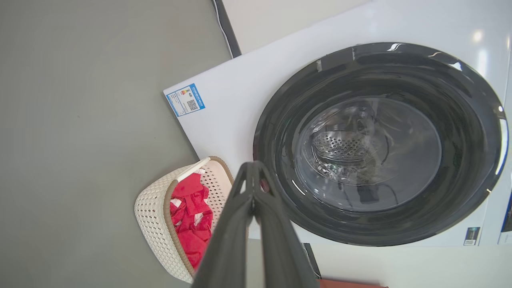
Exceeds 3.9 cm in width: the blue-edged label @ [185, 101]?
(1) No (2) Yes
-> (2)
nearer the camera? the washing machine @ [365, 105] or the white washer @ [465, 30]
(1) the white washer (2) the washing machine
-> (1)
